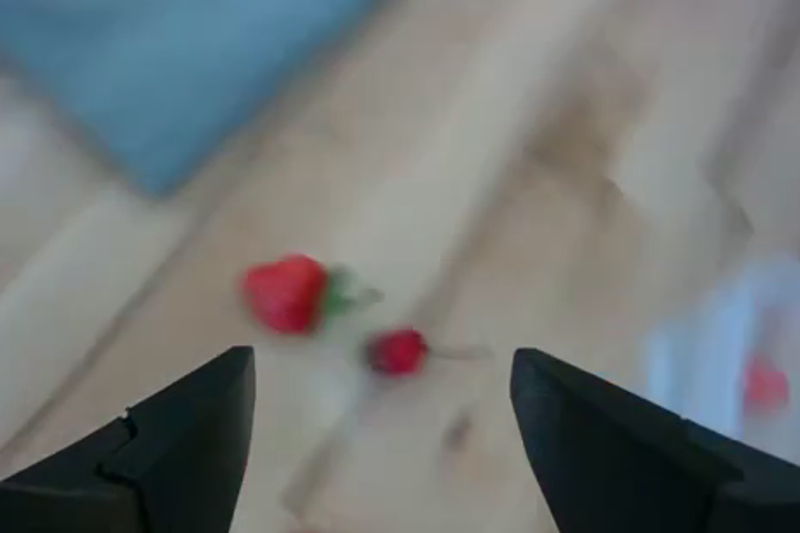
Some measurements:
The straight-line distance between the gripper tips and the cherry seen at x=398, y=353 is 0.118m.
With respect to the gripper tips, the lateral displacement of the small strawberry seen at x=288, y=291 is 0.028m to the left.
As far as I can tell, the small strawberry seen at x=288, y=291 is 0.212m from the camera.
